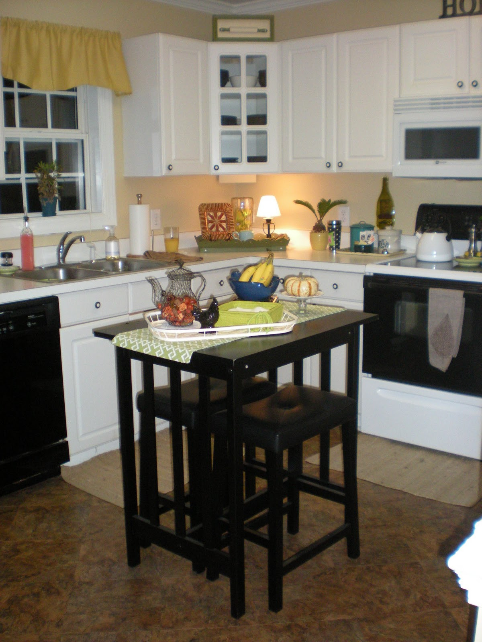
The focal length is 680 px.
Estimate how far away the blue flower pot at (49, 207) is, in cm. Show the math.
Opposite edges: (48, 198), (48, 216)
True size: about 9.9 cm
Size in pixels = 216 - 198 = 18 px
Depth = focal length * true size / size in pixels = 680 * 9.9 / 18 = 374.0 cm
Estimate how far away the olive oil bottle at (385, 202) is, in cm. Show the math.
Opposite edges: (385, 176), (385, 228)
True size: about 30.3 cm
Size in pixels = 228 - 176 = 52 px
Depth = focal length * true size / size in pixels = 680 * 30.3 / 52 = 396.2 cm
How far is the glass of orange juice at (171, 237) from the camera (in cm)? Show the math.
Opposite edges: (170, 226), (171, 252)
True size: about 15.2 cm
Size in pixels = sqrt((171 - 170)^2 + (252 - 226)^2) = 26 px
Depth = focal length * true size / size in pixels = 680 * 15.2 / 26 = 397.5 cm
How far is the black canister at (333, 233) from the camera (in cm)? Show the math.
Opposite edges: (334, 220), (334, 250)
True size: about 17.9 cm
Size in pixels = 250 - 220 = 30 px
Depth = focal length * true size / size in pixels = 680 * 17.9 / 30 = 405.7 cm
